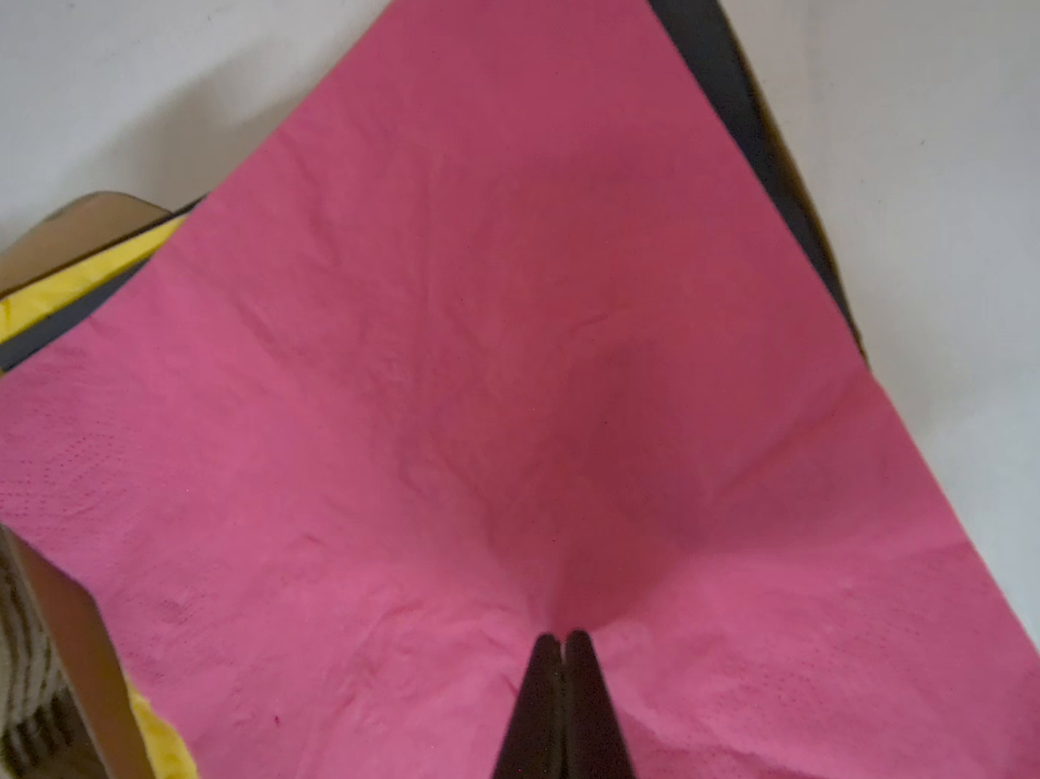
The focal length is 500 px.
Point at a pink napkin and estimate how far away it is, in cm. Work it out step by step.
Pixel: (489, 328)
Edges: (178, 730), (843, 315)
Size in pixels = sqrt((843 - 178)**2 + (730 - 315)**2) = 784 px
Real size ~ 19.3 cm
Distance = focal length * real size / size in pixels = 500 * 19.3 / 784 = 12.3 cm
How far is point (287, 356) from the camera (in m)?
0.124
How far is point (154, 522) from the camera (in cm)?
13.0
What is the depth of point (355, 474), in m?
0.124
